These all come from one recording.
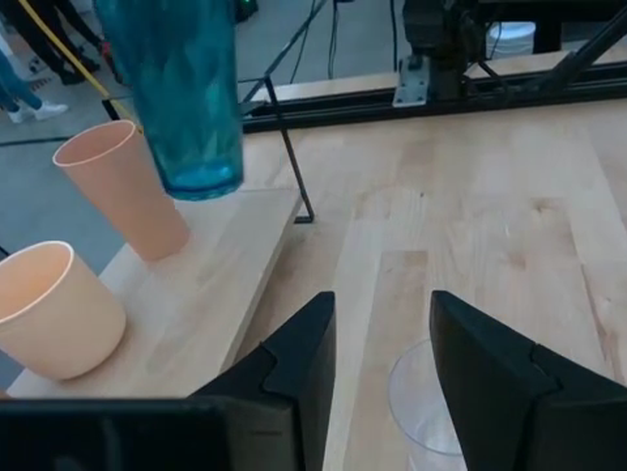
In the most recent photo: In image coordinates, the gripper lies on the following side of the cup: right.
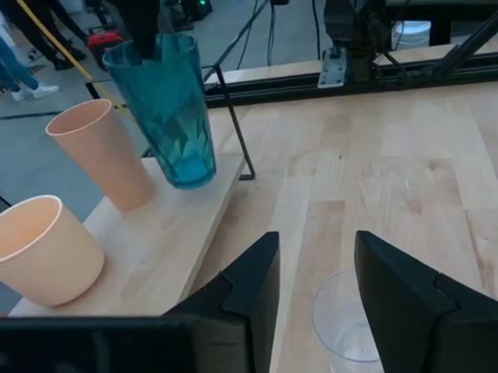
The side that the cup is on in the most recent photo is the left.
